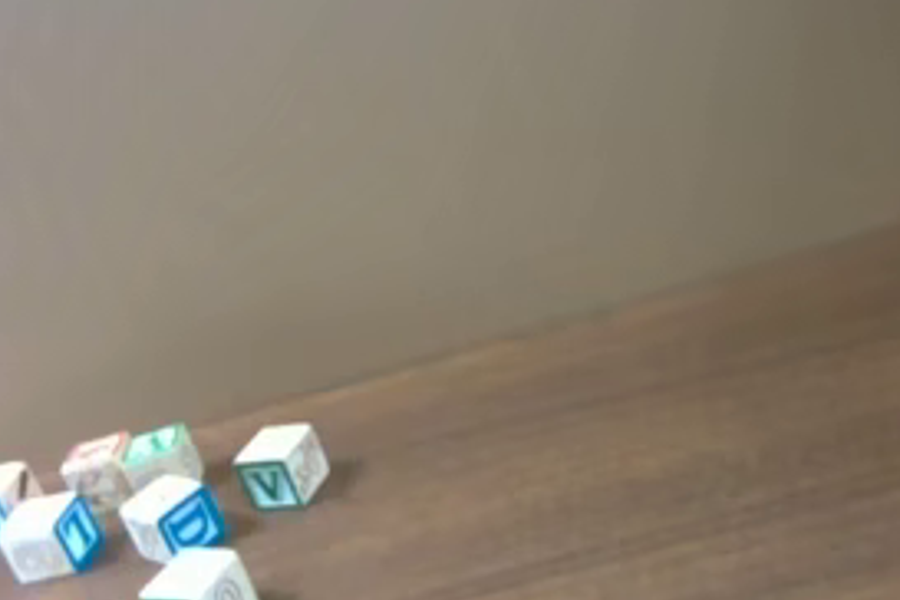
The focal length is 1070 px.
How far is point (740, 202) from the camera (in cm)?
63.5
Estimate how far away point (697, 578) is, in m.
0.40
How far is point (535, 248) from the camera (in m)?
0.63
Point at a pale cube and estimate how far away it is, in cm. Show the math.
Position in the image: (278, 466)
Endpoints: (242, 487), (322, 447)
Apparent span = sqrt((322 - 242)**2 + (487 - 447)**2) = 89 px
Actual span ~ 4.2 cm
Distance from the camera = focal length * actual span / apparent span = 1070 * 4.2 / 89 = 50.5 cm
